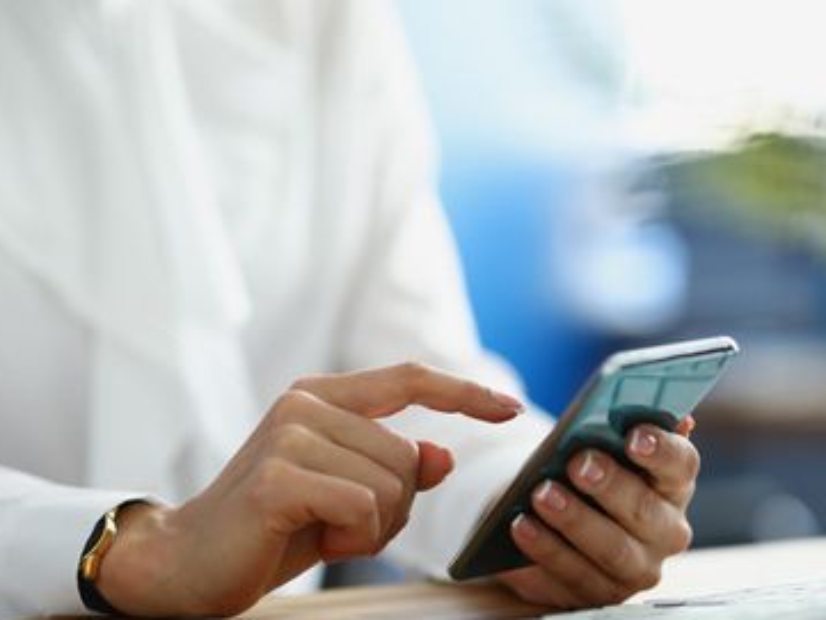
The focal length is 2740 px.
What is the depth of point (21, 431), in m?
1.441
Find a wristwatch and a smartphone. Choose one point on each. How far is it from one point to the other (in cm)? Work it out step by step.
Wristwatch: pixel (97, 561), depth ≈ 108.2 cm
Smartphone: pixel (598, 428), depth ≈ 104.2 cm
Offset across the image ≈ 20.2 cm
Depth offset = 108.2 - 104.2 = 4.0 cm
Distance = √(offset across the image² + depth offset²) = √(20.2² + 4.0²) = 20.6 cm
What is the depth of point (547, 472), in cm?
107.1
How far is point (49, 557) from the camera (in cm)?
110.2
